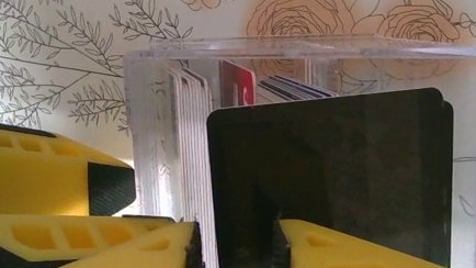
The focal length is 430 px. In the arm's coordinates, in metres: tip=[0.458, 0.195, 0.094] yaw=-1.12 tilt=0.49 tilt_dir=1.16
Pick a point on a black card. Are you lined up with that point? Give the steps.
Black card: at (359, 165)
Where the gripper would land: (246, 228)
Error right in the picture ≈ 0.024 m
Error up in the picture ≈ 0.014 m
Picture right, in the arm's axes = (cos(yaw), sin(yaw)) = (cos(-1.12), sin(-1.12)) = (0.436, -0.900)
Picture up, in the arm's axes = (-sin(yaw), cos(yaw)) = (0.900, 0.436)
Move = error right · picture right + error up · picture up = 0.024 · (0.436, -0.900) + 0.014 · (0.900, 0.436) = (0.023, -0.015) m
Goal = tip + move = (0.458, 0.195) + (0.023, -0.015) = (0.481, 0.180) m
Length of the move = √(0.023² + (-0.015)²) = 0.027 m
Lined up (within 0.02 m)? 0.027 ≥ 0.02, so no
